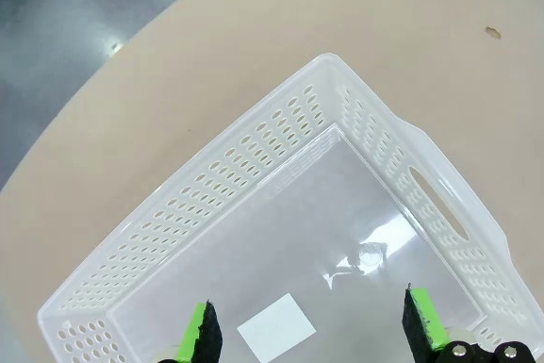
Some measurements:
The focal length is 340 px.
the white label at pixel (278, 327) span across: 0.035 meters.
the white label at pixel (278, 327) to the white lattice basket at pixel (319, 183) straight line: 0.112 meters.
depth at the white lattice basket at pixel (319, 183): 0.251 meters.
